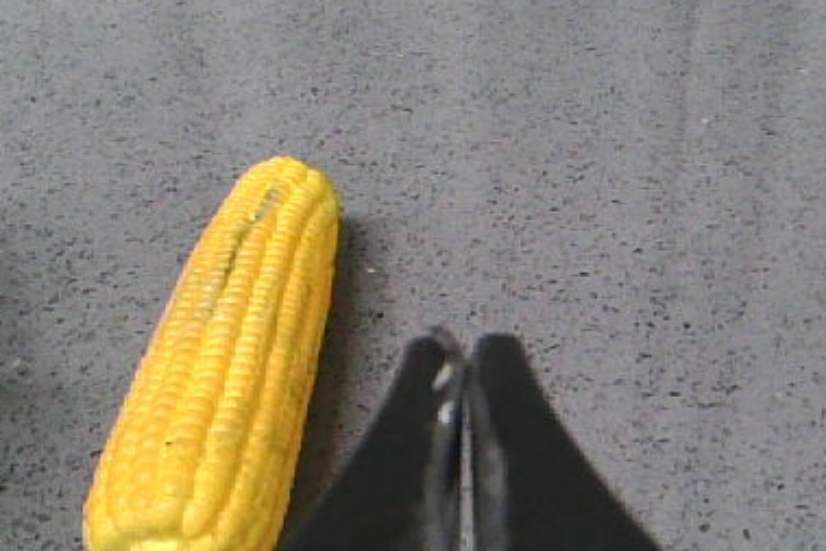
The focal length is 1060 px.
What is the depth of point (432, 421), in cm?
9.3
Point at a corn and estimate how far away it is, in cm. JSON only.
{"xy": [197, 471], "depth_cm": 26.3}
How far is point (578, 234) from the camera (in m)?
0.41
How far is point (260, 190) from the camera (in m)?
0.36
